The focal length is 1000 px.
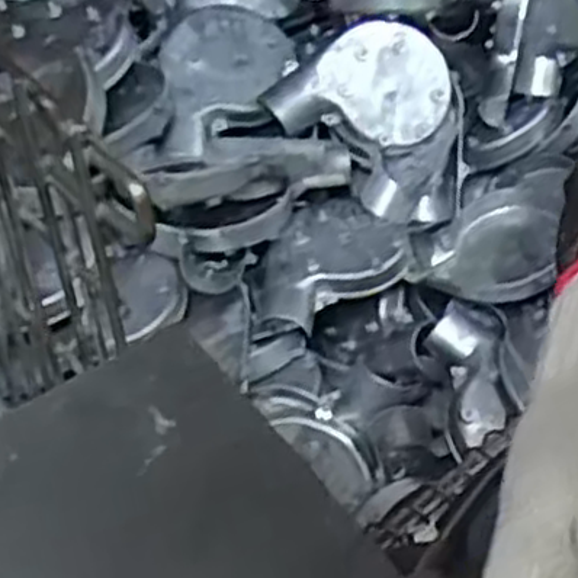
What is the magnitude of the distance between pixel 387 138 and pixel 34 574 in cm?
76.0

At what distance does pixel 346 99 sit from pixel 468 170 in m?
0.17

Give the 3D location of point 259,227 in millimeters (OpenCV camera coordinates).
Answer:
(-30, -63, 1031)

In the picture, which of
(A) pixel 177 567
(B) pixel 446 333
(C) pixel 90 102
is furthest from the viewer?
(B) pixel 446 333

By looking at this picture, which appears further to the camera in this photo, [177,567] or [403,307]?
[403,307]

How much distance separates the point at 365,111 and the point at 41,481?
71.6 cm

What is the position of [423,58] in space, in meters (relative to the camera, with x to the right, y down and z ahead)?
(0.148, -0.254, 1.088)

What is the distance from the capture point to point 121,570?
413 millimetres

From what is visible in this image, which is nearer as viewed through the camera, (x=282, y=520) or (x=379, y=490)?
(x=282, y=520)

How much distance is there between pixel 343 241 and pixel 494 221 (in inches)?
7.37

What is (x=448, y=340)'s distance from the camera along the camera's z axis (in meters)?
1.06

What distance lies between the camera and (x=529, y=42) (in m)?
1.12

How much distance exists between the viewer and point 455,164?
1.11 m

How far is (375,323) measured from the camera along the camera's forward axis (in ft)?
3.72

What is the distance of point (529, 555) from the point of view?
9.45 inches

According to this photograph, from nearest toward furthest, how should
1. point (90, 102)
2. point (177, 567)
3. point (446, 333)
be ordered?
point (177, 567) < point (90, 102) < point (446, 333)

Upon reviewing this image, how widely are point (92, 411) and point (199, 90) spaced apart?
66.5 cm

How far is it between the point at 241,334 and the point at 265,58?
31.1cm

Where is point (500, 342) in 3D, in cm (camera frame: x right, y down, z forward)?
(22.4, 5.6, 105.8)

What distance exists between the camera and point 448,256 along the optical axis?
44.27 inches

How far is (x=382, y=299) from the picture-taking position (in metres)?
1.11

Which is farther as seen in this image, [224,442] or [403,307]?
[403,307]

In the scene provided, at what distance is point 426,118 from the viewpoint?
1100 millimetres
